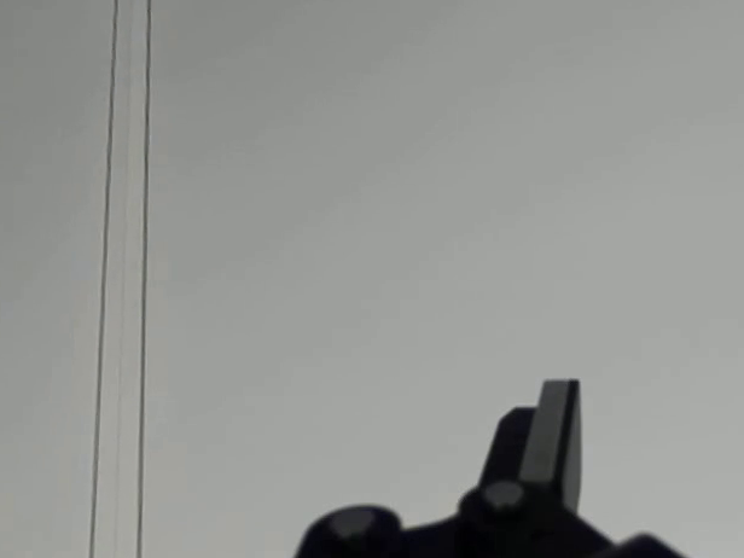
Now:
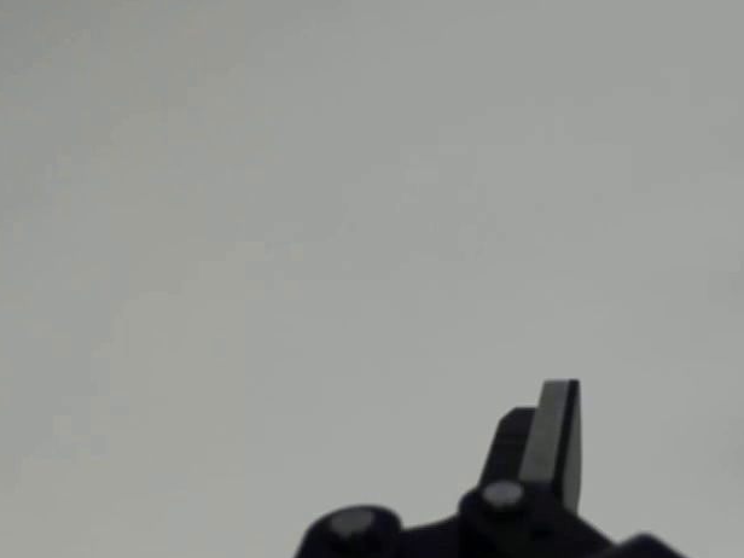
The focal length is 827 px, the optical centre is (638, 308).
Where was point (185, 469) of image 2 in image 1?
[419, 406]
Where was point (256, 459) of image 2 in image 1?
[473, 396]
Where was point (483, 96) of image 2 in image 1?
[630, 140]
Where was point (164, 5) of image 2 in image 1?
[382, 82]
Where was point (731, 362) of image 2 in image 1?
out of view
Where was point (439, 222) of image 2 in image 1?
[601, 228]
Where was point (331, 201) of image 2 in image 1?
[520, 217]
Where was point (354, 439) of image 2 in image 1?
[546, 377]
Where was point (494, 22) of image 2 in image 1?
[636, 89]
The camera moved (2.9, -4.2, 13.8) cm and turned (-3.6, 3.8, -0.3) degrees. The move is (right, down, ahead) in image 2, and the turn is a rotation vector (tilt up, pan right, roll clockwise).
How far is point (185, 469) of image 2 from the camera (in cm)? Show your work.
Match in image 1: (419, 406)
Lens distortion: small
With the camera's turn undone = (419, 406) rotated by (3.6, -3.8, 0.3) degrees = (360, 354)
Disparity in x = 360 - 185 = 175 px
Pixels from centre = 360 - 638 = -278 px
Depth = (focal length * move right - pixels from centre * move ahead) / disparity = (827 * 2.9 - (-278) * 13.8) / 175 = (2398.3 - (-3836.4)) / 175 = 6234.7 / 175 = 35.6 cm
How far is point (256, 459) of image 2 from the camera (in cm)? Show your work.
Match in image 1: (473, 396)
Lens distortion: small
With the camera's turn undone = (473, 396) rotated by (3.6, -3.8, 0.3) degrees = (416, 344)
Disparity in x = 416 - 256 = 160 px
Pixels from centre = 416 - 638 = -222 px
Depth = (focal length * move right - pixels from centre * move ahead) / disparity = (827 * 2.9 - (-222) * 13.8) / 160 = (2398.3 - (-3063.6)) / 160 = 5461.9 / 160 = 34.1 cm
